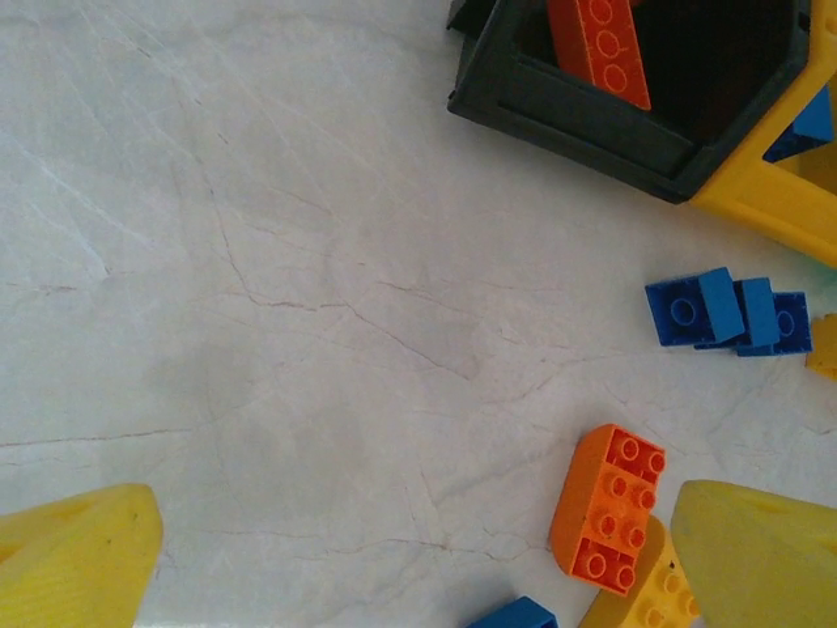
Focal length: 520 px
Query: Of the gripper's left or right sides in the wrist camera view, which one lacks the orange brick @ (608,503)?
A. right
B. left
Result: B.
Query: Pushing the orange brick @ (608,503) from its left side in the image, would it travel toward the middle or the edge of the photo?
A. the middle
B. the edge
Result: B.
